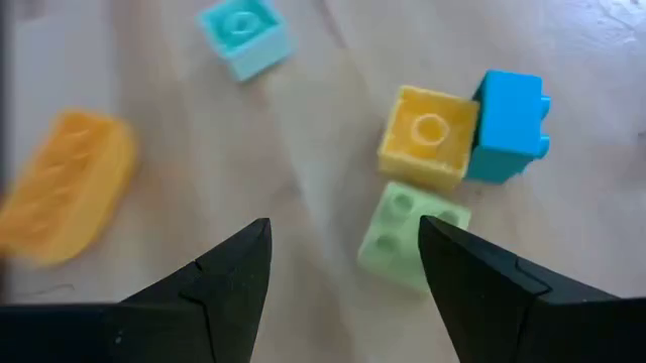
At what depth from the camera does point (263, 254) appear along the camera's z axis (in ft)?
0.31

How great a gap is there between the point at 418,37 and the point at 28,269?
21.5cm

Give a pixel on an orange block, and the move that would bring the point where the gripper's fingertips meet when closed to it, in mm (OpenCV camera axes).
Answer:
[64, 192], offset (-117, -14, 26)

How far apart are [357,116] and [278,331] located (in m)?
0.10

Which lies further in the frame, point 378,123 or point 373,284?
point 378,123

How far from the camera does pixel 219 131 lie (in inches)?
6.36

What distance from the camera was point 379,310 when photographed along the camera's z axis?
12.8cm

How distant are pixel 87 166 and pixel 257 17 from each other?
0.10 m

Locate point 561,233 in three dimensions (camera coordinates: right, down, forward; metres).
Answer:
(0.095, 0.021, 0.129)

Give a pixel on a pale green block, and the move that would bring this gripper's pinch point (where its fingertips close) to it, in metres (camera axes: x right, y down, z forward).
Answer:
(413, 234), offset (0.022, 0.000, 0.007)

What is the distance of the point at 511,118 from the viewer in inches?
4.50

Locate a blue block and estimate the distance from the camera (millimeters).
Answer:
(510, 125), 114 millimeters

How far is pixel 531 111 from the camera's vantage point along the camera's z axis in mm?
115

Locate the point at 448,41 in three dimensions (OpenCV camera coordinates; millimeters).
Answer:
(64, -70, 164)

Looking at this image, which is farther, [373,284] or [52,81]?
[52,81]

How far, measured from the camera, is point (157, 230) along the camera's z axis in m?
0.15

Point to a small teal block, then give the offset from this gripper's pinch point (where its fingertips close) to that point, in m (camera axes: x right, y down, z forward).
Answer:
(243, 35), offset (-0.046, -0.086, 0.043)

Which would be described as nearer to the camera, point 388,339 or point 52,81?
point 388,339

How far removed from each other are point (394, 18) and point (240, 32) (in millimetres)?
80

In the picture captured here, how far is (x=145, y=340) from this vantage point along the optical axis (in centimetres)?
4.2

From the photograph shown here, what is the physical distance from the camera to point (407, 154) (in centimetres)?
12.5

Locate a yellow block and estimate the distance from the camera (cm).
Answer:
[426, 136], 12.7 cm
